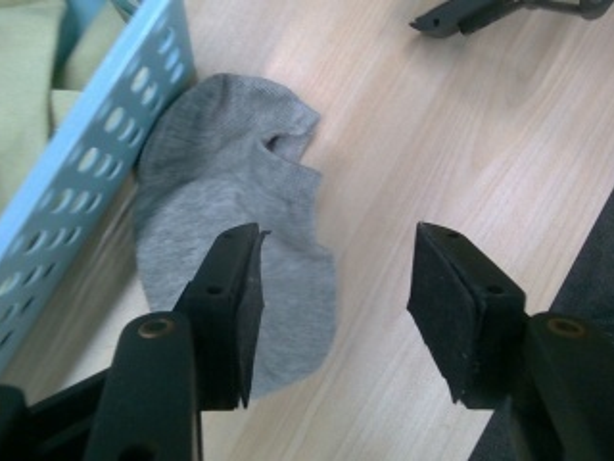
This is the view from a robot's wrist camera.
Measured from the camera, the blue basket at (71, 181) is 12 cm away.
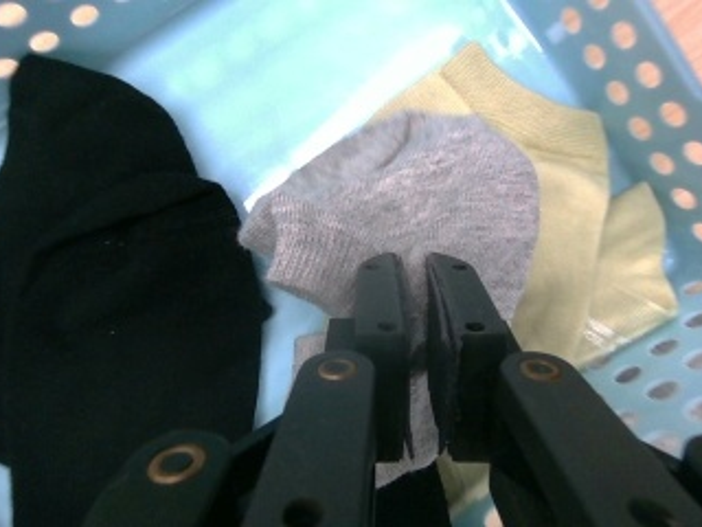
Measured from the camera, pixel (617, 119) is 17 cm away.
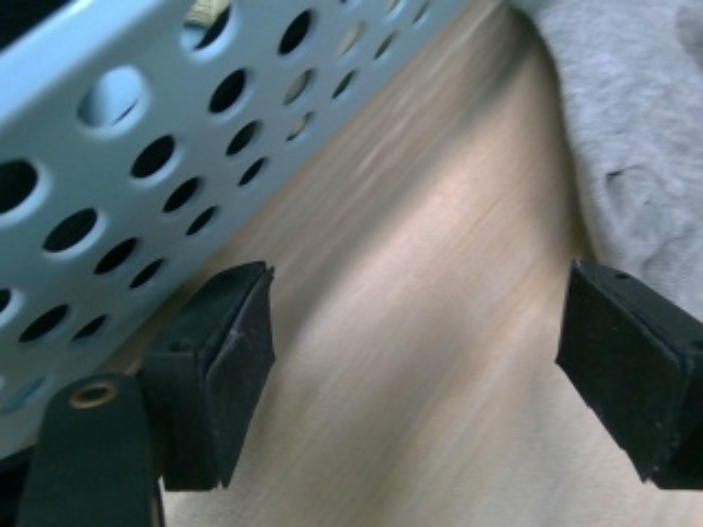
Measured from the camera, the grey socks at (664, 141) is 13 cm away.
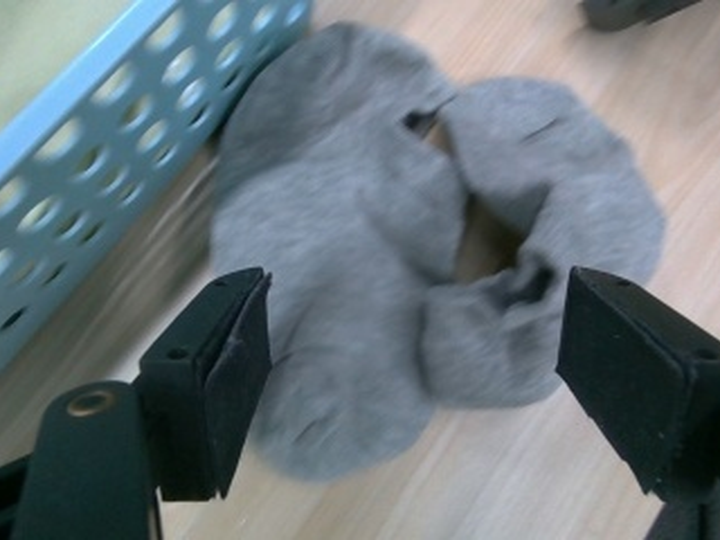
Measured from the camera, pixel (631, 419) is 8 cm away.
